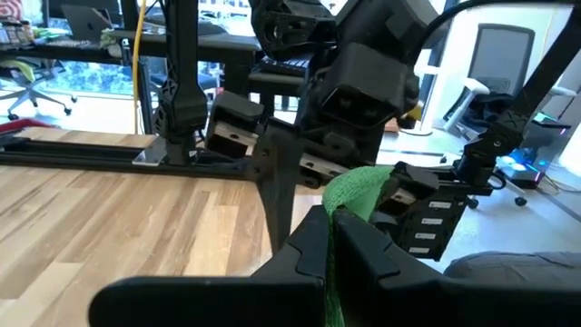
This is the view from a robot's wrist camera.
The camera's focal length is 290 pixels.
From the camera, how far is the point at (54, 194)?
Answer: That's 48.6 cm.
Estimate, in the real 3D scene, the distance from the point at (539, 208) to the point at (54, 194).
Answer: I get 253.2 cm.
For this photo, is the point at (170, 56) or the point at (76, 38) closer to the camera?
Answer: The point at (170, 56), I think.
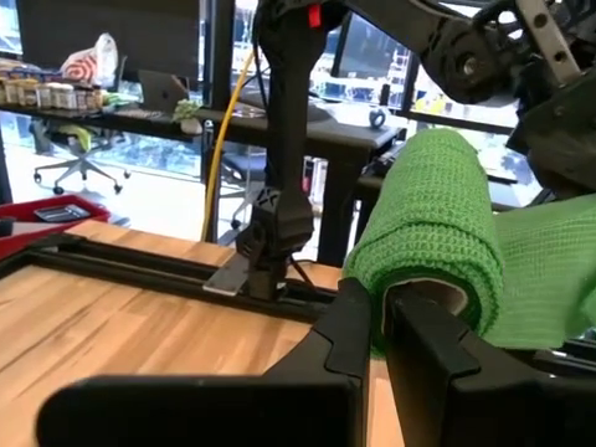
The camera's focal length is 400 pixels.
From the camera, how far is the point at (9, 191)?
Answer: That's 267.9 cm.
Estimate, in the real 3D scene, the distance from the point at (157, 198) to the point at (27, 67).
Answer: I get 123.5 cm.
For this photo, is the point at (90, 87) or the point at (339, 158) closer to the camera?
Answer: The point at (339, 158), I think.
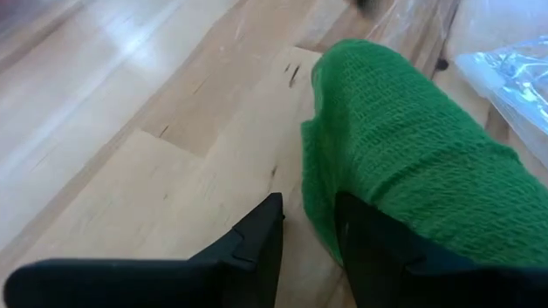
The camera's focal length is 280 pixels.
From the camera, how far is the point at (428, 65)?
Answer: That's 14.0 cm.
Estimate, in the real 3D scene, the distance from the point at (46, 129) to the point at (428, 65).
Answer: I get 20.4 cm.
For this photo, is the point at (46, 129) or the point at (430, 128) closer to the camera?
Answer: The point at (430, 128), I think.
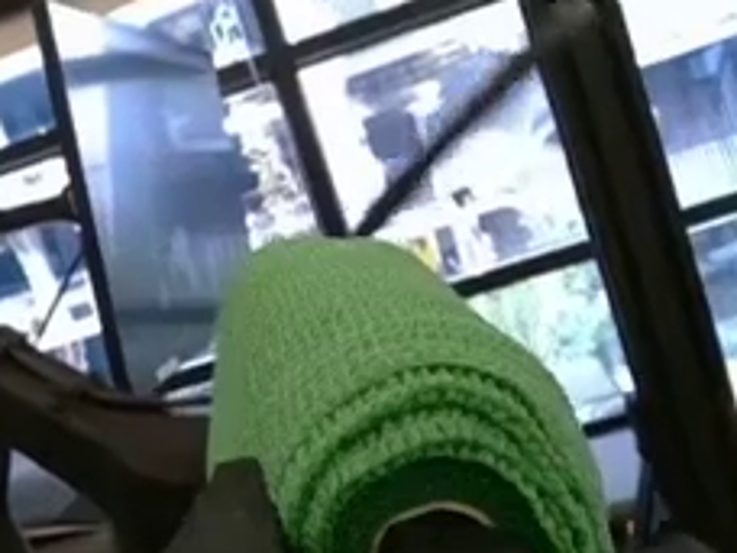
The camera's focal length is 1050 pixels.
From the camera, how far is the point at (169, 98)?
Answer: That's 122.0 cm.
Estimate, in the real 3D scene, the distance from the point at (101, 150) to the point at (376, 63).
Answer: I get 215.9 cm.
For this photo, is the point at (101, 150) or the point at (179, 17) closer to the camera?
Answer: The point at (101, 150), I think.
